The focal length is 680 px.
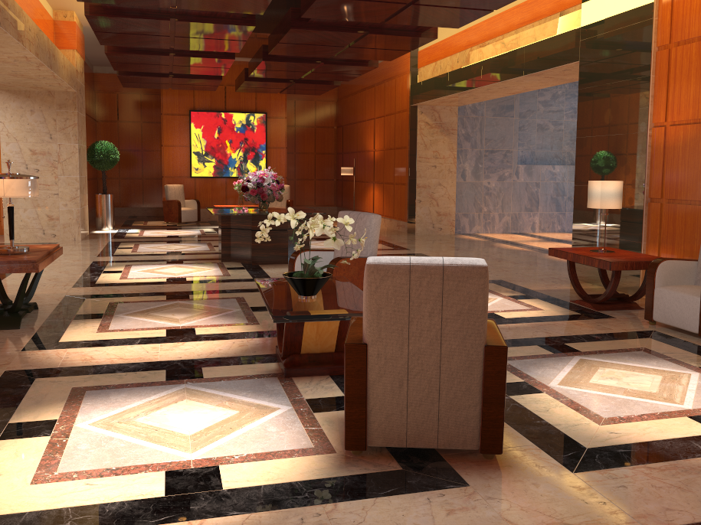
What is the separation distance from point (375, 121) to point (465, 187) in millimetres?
3408

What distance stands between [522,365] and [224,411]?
2.13m

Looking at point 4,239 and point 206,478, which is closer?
point 206,478

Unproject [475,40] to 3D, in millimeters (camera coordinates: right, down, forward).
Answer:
(2108, -3744, 11313)

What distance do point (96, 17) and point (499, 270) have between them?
20.6 ft

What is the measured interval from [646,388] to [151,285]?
5.53m

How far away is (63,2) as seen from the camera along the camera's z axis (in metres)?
11.6

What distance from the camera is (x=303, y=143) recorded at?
20448 mm

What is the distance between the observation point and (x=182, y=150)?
1747 centimetres

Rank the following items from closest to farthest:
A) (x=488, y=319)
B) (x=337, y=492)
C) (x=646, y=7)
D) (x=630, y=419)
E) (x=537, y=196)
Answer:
(x=337, y=492)
(x=488, y=319)
(x=630, y=419)
(x=646, y=7)
(x=537, y=196)

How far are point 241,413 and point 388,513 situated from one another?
52.4 inches

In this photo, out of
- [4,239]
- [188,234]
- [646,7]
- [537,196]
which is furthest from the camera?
[537,196]

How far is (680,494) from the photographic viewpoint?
9.49ft

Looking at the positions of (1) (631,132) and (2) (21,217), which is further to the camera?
(2) (21,217)

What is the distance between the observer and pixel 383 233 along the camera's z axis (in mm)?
14664

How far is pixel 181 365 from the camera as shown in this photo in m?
4.71

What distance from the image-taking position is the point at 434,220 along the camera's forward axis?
47.5 ft

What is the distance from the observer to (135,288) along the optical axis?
25.2ft

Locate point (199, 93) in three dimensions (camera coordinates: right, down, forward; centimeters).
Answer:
(-389, -436, 1739)

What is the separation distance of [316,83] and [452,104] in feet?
10.6

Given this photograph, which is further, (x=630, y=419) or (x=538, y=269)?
(x=538, y=269)

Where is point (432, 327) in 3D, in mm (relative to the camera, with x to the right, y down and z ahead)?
(367, 292, 3046)

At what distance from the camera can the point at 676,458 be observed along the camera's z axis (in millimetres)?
3253
